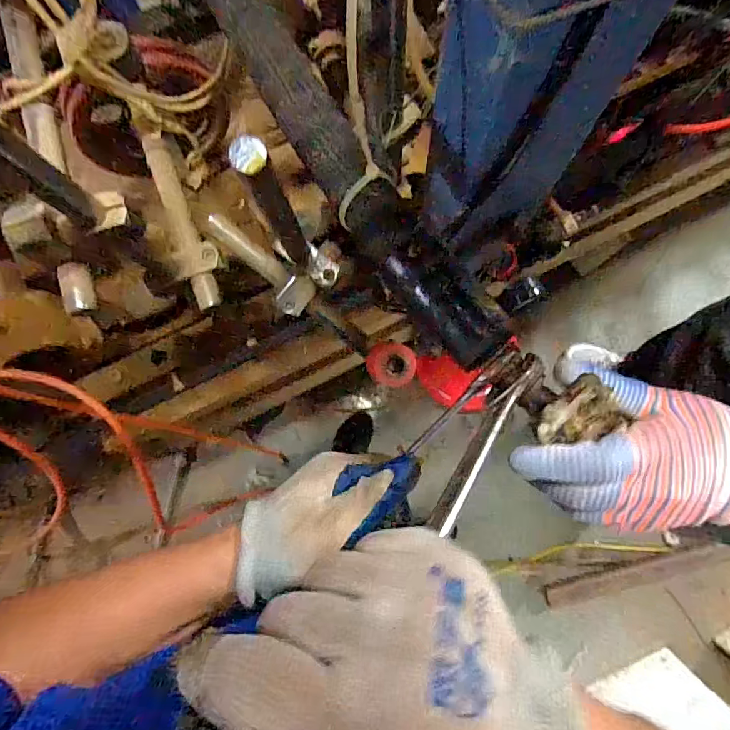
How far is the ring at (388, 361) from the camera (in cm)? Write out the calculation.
Endpoints: (364, 363), (417, 363)
Real size ≈ 6.0 cm
Size in the image = 417 - 364 = 53 px
Focal length ≈ 470 px
Depth = focal length * real size / size in the image = 470 * 6.0 / 53 = 53.2 cm
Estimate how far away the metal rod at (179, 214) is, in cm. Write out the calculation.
Endpoints: (154, 133), (214, 307)
Real size ≈ 19.8 cm
Size in the image = sqrt((214 - 154)^2 + (307 - 133)^2) = 184 px
Depth = focal length * real size / size in the image = 470 * 19.8 / 184 = 50.6 cm
